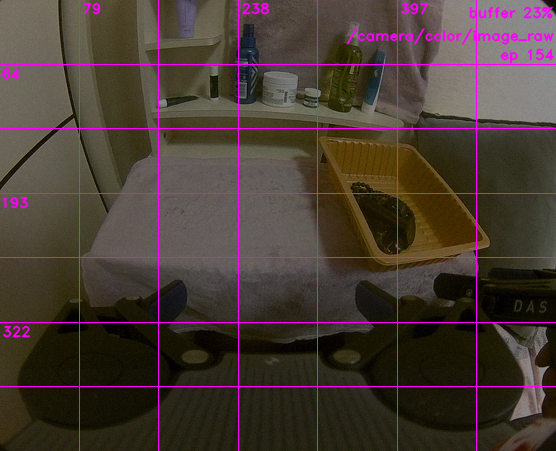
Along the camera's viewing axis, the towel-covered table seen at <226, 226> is 350 millimetres out.
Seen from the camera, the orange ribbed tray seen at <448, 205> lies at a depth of 354 millimetres.
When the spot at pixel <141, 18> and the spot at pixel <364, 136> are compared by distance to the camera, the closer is the spot at pixel <141, 18>.
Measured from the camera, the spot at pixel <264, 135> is 540 millimetres away.
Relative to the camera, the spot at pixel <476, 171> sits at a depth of 352 millimetres.
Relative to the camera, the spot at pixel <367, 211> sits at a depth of 346 millimetres.
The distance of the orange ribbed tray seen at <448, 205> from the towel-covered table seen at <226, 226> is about 352 millimetres.
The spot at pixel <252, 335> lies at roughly 380 millimetres from the camera.
